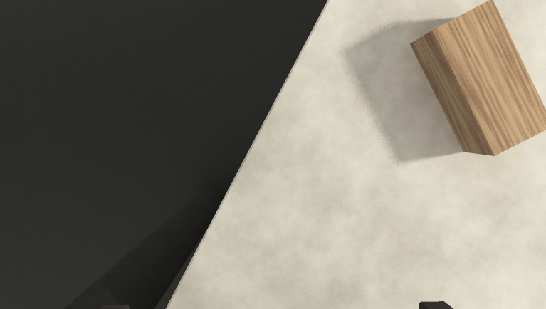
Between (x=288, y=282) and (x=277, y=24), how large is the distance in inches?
36.35

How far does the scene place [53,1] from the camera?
3.671 feet

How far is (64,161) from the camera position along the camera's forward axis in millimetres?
1158

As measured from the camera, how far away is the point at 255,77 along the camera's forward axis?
1135 mm

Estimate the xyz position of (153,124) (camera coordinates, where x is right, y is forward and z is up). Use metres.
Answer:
(-0.385, 1.148, 0.097)

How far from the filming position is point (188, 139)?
115.1 centimetres

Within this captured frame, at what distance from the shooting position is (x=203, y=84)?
1.137 meters

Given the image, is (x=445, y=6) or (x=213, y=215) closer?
(x=445, y=6)

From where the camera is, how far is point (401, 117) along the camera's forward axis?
0.360 m

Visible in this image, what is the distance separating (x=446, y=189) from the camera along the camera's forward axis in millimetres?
365

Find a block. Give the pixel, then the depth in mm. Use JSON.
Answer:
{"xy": [481, 82], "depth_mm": 307}

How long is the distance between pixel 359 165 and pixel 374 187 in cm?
2.7

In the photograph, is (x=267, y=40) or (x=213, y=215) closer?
(x=213, y=215)

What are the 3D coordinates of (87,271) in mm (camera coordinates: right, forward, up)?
(-615, 1186, -389)

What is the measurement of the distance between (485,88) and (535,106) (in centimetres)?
4.5

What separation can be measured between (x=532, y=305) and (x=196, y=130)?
0.956 m

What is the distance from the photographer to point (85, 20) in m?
1.123
